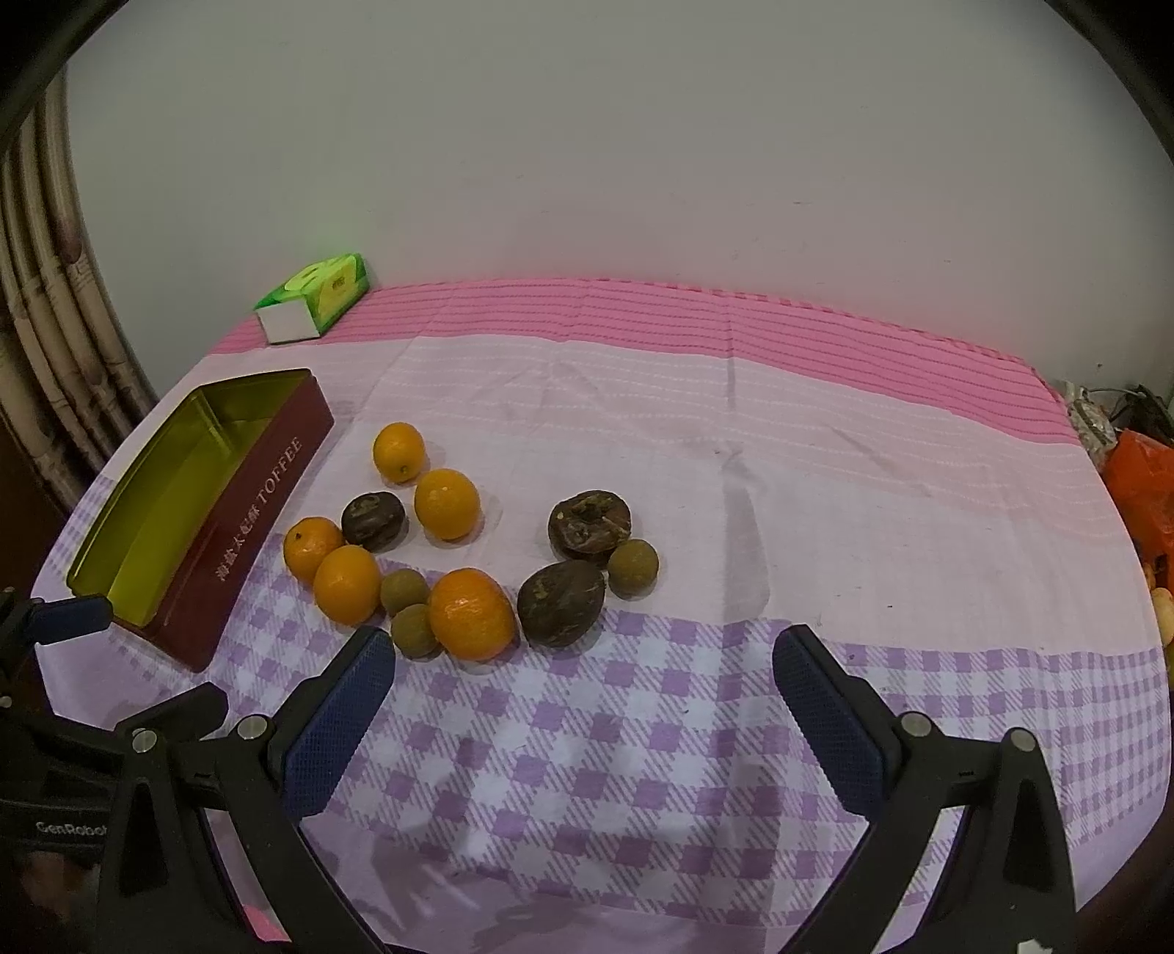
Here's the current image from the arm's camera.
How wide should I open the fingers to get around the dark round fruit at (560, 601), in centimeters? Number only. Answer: 3.9
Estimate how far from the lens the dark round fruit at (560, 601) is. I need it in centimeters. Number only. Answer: 18.9
